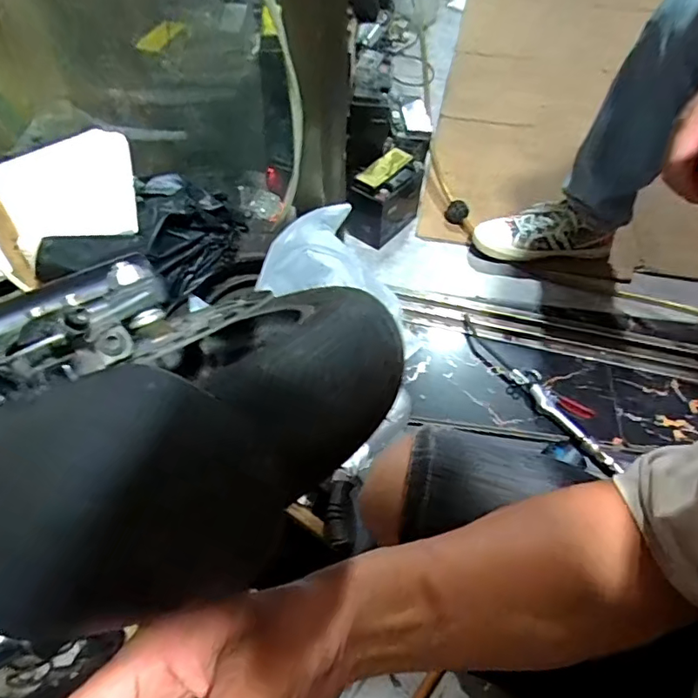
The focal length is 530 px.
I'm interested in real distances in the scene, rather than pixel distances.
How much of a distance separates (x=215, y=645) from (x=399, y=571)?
0.338ft

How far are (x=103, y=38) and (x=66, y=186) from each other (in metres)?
0.20

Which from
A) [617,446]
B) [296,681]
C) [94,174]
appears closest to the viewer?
[296,681]

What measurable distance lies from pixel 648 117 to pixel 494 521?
749mm

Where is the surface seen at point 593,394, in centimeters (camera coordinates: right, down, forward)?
(39.4, 7.4, 85.6)

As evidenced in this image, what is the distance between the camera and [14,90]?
1135mm

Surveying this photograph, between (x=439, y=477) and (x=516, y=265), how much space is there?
707 millimetres

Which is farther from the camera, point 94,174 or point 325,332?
point 94,174

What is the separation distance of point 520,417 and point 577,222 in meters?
0.39

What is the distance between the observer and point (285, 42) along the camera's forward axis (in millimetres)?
603

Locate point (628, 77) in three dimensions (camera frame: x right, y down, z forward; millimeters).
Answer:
(393, -382, 746)

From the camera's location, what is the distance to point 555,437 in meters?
0.81

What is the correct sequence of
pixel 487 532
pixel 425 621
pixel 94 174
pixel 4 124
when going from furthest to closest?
1. pixel 4 124
2. pixel 94 174
3. pixel 487 532
4. pixel 425 621

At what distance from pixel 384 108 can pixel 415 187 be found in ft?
0.52

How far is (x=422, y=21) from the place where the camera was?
5.400ft

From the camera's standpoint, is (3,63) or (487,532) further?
(3,63)

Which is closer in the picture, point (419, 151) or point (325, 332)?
point (325, 332)

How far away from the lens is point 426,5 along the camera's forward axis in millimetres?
1609

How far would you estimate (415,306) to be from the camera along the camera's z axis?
3.097ft

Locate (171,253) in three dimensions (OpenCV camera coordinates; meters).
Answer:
(-0.230, -0.124, 0.690)

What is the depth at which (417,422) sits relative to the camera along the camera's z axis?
820mm

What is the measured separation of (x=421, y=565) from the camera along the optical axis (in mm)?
298

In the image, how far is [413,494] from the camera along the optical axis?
1.347 feet
